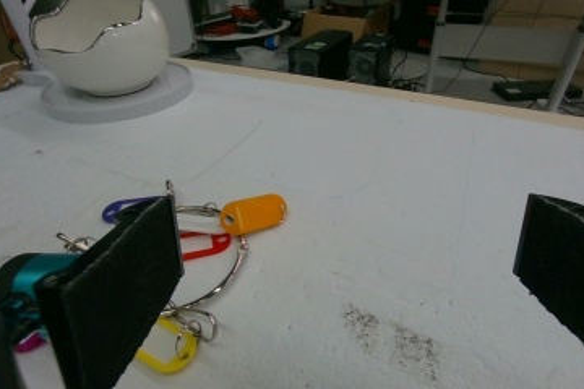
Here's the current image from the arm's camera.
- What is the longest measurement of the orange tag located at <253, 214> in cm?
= 4.4
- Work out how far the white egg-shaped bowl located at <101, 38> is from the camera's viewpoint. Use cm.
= 33.5
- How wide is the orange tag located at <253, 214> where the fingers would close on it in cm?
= 2.0
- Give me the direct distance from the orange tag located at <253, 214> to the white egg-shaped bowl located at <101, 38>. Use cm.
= 25.4
